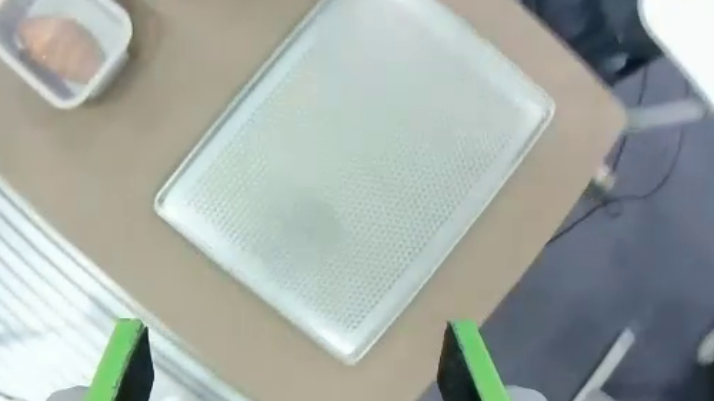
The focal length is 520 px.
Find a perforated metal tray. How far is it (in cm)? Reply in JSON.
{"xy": [359, 154], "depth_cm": 59.8}
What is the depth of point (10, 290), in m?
0.74
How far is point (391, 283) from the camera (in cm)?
59.7
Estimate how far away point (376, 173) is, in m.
0.60
